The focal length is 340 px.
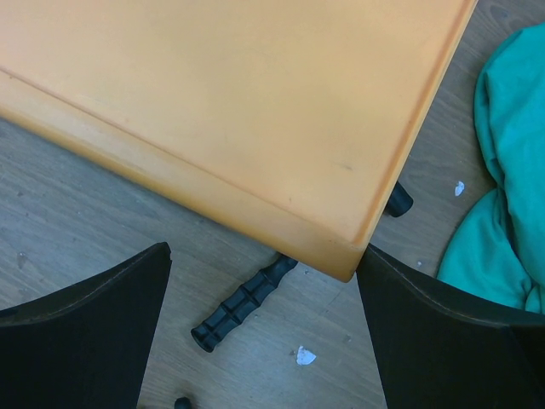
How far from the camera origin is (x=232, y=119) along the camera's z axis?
12.9 centimetres

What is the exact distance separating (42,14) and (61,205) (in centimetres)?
17.1

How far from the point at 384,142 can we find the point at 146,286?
108 mm

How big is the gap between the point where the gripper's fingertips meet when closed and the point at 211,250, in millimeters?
129

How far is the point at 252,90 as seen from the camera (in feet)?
0.43

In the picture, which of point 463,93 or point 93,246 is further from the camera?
point 463,93

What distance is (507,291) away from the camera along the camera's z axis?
0.29m

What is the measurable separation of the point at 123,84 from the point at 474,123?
29.4 centimetres

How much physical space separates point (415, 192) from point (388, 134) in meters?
0.17

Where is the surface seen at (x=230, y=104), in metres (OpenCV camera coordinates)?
(-0.017, -0.039, 0.129)

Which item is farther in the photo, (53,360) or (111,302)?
(111,302)

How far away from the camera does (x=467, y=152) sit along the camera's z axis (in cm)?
29.7

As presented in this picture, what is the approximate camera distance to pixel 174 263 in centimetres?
26.6

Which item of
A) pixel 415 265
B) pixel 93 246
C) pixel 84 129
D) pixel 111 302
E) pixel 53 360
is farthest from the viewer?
pixel 415 265

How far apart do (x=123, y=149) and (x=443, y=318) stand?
115mm

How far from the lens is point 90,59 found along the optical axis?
4.90 inches

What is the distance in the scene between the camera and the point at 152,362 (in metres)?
0.26

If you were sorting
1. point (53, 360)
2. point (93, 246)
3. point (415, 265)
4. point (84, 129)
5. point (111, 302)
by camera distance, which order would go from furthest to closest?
point (415, 265) → point (93, 246) → point (84, 129) → point (111, 302) → point (53, 360)

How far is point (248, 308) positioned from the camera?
26.3cm

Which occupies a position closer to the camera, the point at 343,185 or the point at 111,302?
the point at 111,302

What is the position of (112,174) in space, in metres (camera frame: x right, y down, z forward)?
(-0.128, -0.025, 0.262)

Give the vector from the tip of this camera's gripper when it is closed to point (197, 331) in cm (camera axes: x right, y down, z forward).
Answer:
(-5.3, 7.6, 10.7)

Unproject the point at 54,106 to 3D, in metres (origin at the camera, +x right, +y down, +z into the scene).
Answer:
(-0.080, -0.036, 0.120)

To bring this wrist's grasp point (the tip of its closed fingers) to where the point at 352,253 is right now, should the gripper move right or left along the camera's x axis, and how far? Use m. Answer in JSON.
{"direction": "right", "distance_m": 0.036}

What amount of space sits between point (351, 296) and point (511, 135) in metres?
0.18

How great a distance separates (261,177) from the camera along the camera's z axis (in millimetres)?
129

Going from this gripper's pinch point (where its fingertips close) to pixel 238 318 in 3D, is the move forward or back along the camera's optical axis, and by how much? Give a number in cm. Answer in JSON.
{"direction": "forward", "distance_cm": 11.2}
